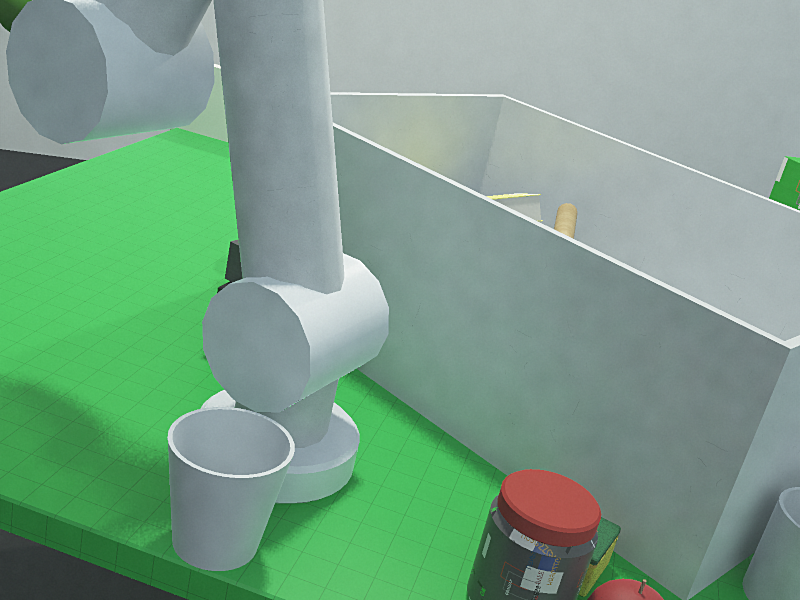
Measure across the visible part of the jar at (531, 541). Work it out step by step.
Physical size ≈ 7.3 cm
Endpoints: (484, 527), (590, 559)
Size in pixels = √((590 − 484)² + (559 − 527)²) = 111 px
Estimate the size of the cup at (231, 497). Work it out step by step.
Physical size ≈ 11.1 cm
Endpoints: (231, 407), (231, 569)
Size in pixels = 569 − 407 = 162 px
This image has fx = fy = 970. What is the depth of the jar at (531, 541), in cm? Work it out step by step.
Depth = focal length × physical size / size in pixels = 970 × 7.3 / 111 = 63.8 cm
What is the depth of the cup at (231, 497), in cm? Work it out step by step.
Depth = focal length × physical size / size in pixels = 970 × 11.1 / 162 = 66.5 cm
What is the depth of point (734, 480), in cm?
69.3
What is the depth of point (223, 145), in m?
1.576
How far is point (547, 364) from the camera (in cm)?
79.7
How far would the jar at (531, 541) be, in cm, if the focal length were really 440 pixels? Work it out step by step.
Depth = focal length × physical size / size in pixels = 440 × 7.3 / 111 = 28.9 cm
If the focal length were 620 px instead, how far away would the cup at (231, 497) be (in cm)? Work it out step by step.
Depth = focal length × physical size / size in pixels = 620 × 11.1 / 162 = 42.5 cm
